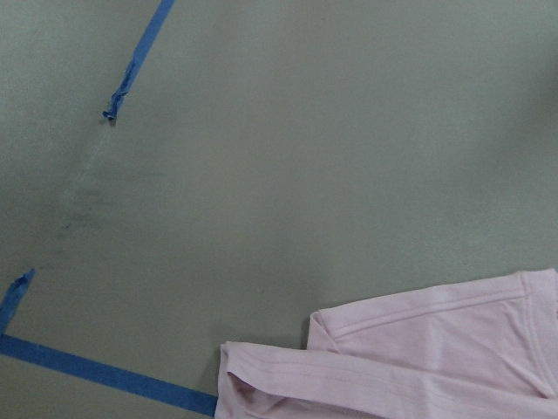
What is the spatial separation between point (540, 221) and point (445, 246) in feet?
0.236

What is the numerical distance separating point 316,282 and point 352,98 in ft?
0.457

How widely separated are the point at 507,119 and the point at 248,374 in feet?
0.841

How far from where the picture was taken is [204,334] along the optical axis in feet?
0.754

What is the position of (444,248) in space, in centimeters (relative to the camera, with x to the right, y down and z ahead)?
(10.5, 2.3, 26.0)

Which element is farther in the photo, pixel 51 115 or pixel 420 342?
pixel 51 115

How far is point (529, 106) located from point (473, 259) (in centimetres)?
13.6

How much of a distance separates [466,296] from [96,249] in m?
0.226

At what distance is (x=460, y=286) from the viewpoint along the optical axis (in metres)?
0.251

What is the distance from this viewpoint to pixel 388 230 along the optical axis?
26.1 cm

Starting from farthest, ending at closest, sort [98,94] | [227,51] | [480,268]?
[227,51] → [98,94] → [480,268]

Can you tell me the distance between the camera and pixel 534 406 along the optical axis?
226 mm

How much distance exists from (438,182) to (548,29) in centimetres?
18.6

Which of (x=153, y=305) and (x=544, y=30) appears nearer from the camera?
(x=153, y=305)

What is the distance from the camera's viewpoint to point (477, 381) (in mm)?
231

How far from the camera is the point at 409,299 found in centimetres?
24.5

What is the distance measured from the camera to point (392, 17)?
329 millimetres

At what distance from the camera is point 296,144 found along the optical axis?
0.279 metres

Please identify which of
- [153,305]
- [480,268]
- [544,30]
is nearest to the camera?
[153,305]

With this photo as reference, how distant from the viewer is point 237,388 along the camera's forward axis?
0.220 m

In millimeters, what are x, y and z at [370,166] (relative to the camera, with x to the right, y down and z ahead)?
(63, -31, 277)

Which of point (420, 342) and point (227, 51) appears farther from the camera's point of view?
point (227, 51)

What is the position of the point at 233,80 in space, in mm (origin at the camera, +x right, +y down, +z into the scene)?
(-34, -95, 294)
